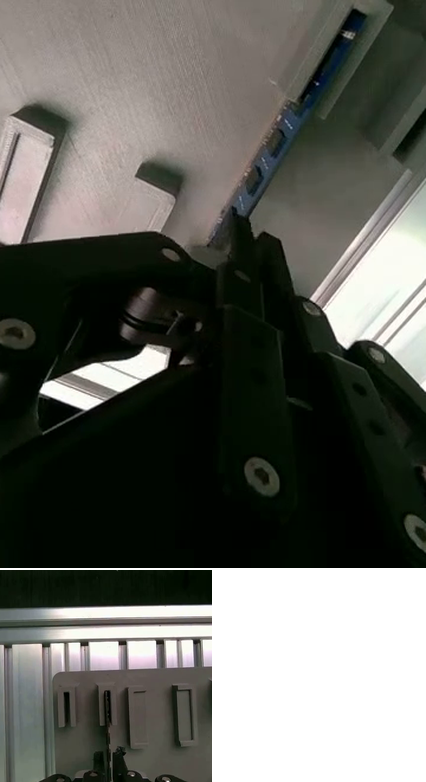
Q1. Not the pixel distance, the real one: how far is the grey tray seen at (x=159, y=704) from the point at (x=27, y=615) (cm)? Digits only.
A1. 16.1

Q2. i need the depth for the grey tray seen at (x=159, y=704)
Give it in cm. Digits only.
A2. 19.9

Q3. Work out which of the point at (x=54, y=660) and the point at (x=72, y=687) is closer to the camera.
A3. point at (x=72, y=687)

